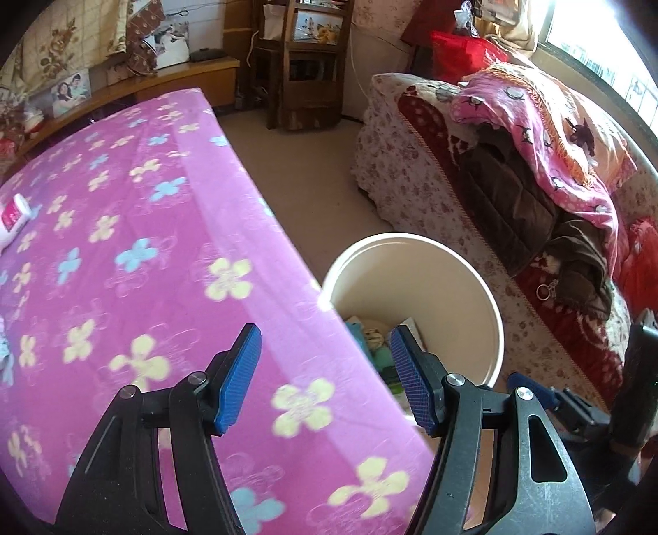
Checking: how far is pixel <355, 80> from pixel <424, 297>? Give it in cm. approx. 134.8 cm
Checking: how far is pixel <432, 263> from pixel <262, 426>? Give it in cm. approx. 34.6 cm
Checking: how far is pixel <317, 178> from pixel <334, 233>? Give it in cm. approx. 31.3 cm
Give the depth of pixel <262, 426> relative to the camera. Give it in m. approx. 0.129 m
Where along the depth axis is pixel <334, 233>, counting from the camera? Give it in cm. approx. 85.0 cm
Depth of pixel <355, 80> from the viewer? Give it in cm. approx. 116.2 cm
